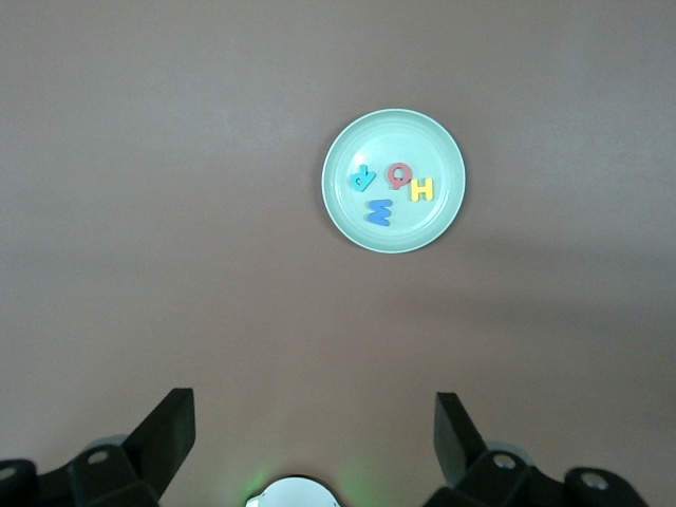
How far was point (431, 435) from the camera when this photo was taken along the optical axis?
0.679m

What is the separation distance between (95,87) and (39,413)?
57.3cm

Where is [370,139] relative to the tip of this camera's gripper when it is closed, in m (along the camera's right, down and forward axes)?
(0.051, -0.230, 0.416)

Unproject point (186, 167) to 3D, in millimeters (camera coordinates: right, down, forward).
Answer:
(-234, -137, 616)

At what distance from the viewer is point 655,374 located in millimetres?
629

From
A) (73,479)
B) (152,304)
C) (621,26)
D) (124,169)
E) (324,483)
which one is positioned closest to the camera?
(73,479)

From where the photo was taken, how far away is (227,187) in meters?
0.618

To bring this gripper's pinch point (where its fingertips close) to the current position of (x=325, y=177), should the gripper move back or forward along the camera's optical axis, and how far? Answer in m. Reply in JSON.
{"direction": "forward", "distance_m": 0.418}

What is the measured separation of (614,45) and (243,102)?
0.510 meters

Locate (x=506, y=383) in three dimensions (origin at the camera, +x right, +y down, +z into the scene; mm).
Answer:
(264, 201, 650)

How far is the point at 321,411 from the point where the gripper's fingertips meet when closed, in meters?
0.557

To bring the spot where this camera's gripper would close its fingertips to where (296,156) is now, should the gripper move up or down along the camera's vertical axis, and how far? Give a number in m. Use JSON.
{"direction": "up", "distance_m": 0.211}

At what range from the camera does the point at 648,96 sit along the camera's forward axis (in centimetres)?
54.9

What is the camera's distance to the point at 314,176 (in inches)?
23.82

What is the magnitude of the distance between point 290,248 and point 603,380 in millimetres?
531

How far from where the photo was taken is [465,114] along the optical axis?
0.571m

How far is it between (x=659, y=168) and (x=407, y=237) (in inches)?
14.27

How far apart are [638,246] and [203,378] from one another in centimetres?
70.8

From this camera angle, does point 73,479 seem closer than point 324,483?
Yes

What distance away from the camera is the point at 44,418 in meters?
0.728

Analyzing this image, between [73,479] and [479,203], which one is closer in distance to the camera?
[73,479]

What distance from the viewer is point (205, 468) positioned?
0.726 m

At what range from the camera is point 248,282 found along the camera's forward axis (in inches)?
25.47

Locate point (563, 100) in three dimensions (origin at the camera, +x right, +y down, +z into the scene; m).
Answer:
(0.305, -0.216, 0.558)

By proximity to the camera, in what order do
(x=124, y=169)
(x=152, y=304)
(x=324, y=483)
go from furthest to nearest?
(x=324, y=483) → (x=152, y=304) → (x=124, y=169)

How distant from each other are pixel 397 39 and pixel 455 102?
0.117 meters
